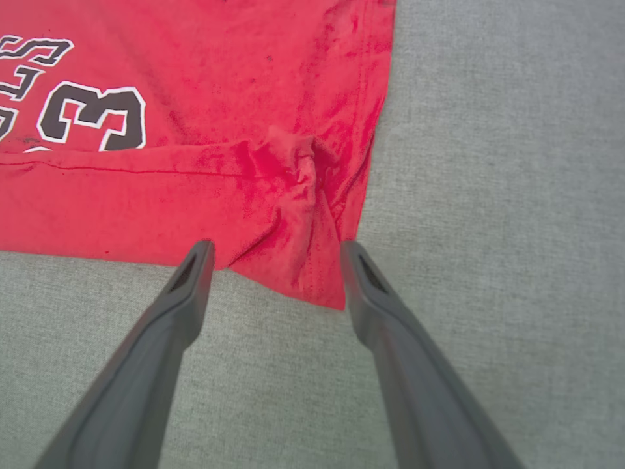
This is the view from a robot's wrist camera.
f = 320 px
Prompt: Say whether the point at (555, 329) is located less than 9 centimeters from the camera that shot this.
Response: No

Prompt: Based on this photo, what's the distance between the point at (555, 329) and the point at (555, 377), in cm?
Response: 2.3

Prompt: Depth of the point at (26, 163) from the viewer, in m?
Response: 0.173

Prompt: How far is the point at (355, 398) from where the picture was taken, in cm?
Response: 16.2

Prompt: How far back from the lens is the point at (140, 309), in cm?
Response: 16.5

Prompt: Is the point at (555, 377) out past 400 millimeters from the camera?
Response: No

